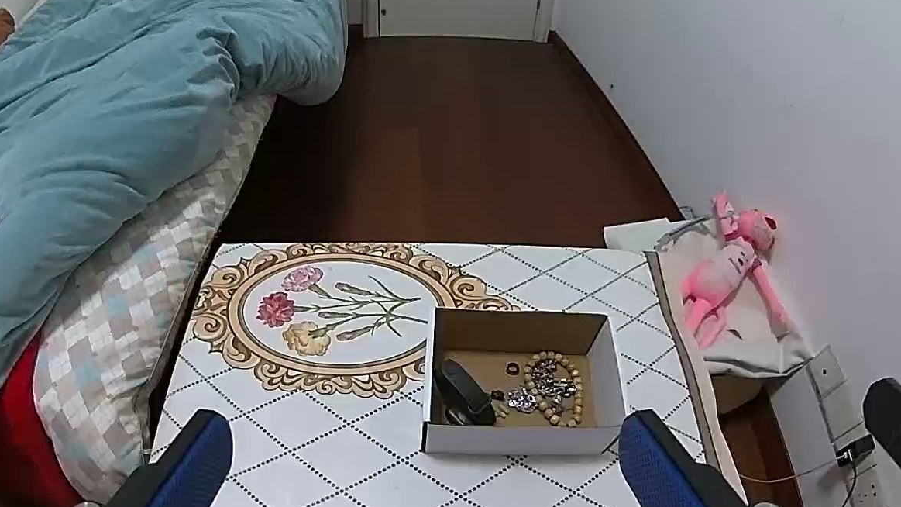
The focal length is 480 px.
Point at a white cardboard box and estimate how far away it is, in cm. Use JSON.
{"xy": [605, 361], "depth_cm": 43.8}
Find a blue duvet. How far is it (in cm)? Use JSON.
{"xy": [55, 119], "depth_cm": 47.9}
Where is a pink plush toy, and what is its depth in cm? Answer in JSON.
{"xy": [733, 274], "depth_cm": 83.0}
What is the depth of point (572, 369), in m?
0.475
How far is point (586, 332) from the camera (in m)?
0.465
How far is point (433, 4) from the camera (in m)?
2.041
